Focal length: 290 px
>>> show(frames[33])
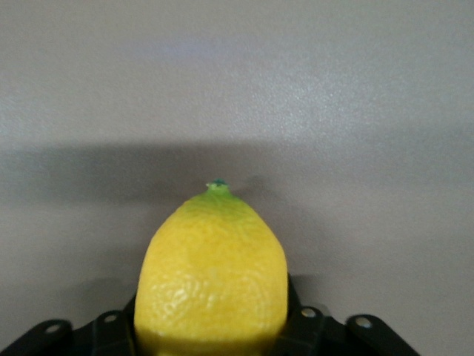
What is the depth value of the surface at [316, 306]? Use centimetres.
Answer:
about 15.2cm
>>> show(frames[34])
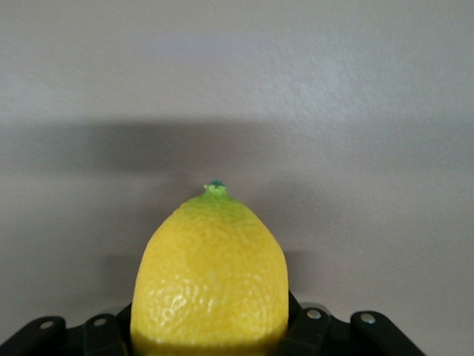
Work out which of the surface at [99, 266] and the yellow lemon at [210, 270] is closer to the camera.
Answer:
the yellow lemon at [210, 270]
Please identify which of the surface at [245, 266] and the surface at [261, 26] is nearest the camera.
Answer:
the surface at [245, 266]
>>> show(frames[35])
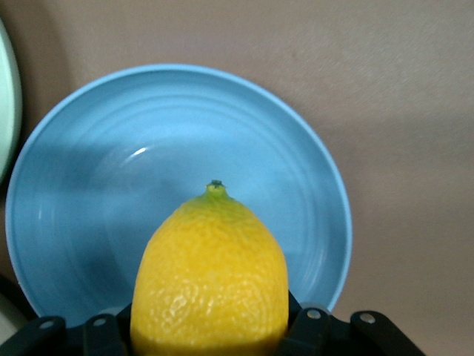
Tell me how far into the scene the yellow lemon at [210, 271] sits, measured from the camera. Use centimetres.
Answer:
about 9.5cm
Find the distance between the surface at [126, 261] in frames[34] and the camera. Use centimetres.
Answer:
about 17.5cm
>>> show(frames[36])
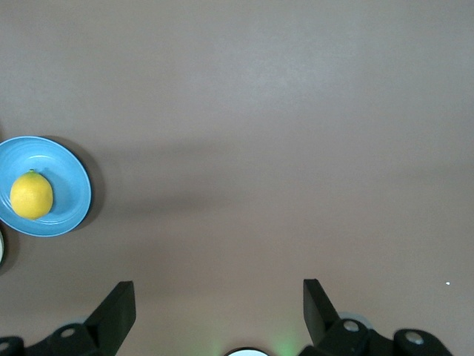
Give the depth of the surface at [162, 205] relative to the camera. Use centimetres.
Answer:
about 58.1cm
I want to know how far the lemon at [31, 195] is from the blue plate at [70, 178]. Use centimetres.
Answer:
about 7.0cm
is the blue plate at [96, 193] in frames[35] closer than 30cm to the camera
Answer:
yes
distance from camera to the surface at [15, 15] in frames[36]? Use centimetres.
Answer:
about 48.7cm
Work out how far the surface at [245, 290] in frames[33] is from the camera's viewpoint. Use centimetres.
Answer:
about 9.5cm
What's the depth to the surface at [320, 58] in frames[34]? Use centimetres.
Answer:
about 15.2cm
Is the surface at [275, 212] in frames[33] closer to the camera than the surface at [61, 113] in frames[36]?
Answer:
yes
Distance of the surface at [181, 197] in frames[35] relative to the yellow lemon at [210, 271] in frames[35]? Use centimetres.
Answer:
about 8.6cm
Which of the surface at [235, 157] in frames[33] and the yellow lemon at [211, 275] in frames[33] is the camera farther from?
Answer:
the surface at [235, 157] in frames[33]
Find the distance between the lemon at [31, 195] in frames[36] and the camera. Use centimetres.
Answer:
about 50.5cm
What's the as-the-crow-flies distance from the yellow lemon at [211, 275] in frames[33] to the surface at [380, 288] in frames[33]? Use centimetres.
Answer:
about 10.5cm
